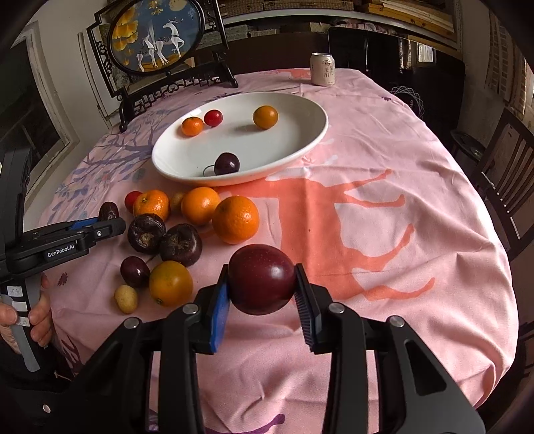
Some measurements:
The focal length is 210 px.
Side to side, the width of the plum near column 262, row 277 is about 3.6 cm.
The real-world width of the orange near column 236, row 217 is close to 3.9 cm.
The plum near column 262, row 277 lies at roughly 9.9 cm from the camera.
